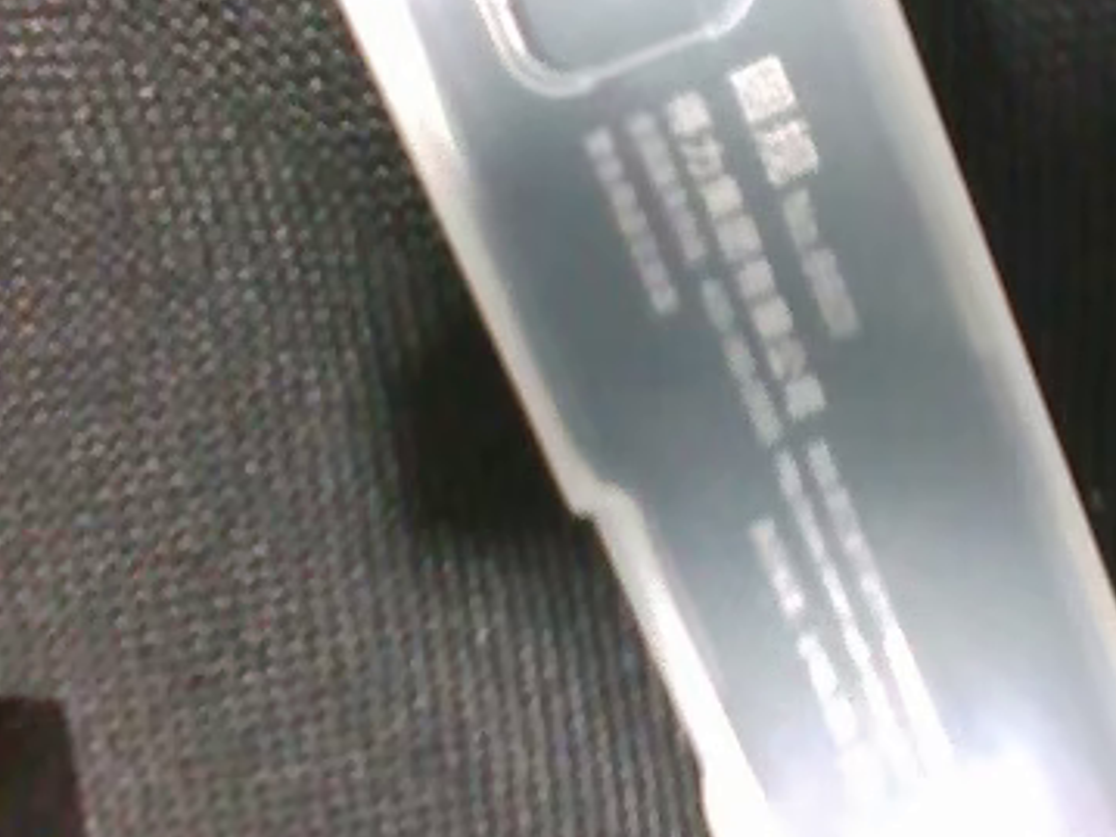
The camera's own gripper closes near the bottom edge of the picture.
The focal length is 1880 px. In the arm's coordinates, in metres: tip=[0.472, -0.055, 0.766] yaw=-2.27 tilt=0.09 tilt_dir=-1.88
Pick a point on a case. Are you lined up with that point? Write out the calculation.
Case: pixel (769, 427)
Going straight down, the gripper lands at: (819, 703)
Error right in the picture ≈ -0.004 m
Error up in the picture ≈ 0.022 m
Picture right, in the arm's axes = (cos(yaw), sin(yaw)) = (cos(-2.27), sin(-2.27)) = (-0.644, -0.765)
Picture up, in the arm's axes = (-sin(yaw), cos(yaw)) = (0.765, -0.644)
Move = error right * picture right + error up * picture up = -0.004 * (-0.644, -0.765) + 0.022 * (0.765, -0.644) = (0.019, -0.011) m
Target = tip + move = (0.472, -0.055) + (0.019, -0.011) = (0.491, -0.066) m
Length of the move = sqrt(0.019^2 + (-0.011)^2) = 0.022 m
Lined up (within 0.02 m)? 0.022 >= 0.02, so no
